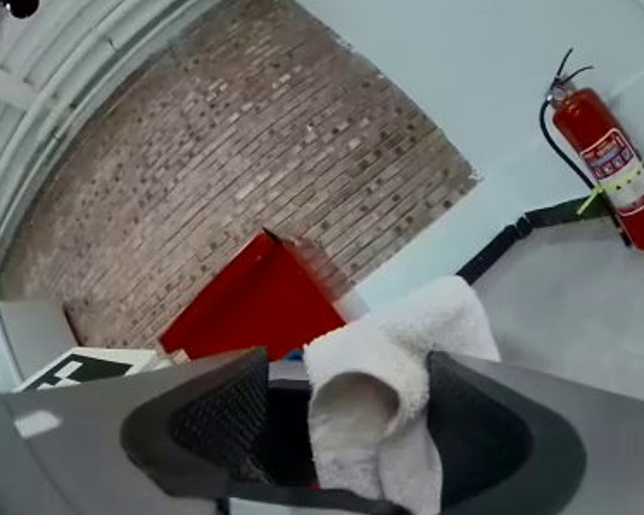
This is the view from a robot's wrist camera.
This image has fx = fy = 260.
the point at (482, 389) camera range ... 0.060 m
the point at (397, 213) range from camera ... 1.232 m
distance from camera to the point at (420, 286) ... 1.182 m
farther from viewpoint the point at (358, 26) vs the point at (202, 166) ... the point at (202, 166)
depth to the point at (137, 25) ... 1.155 m
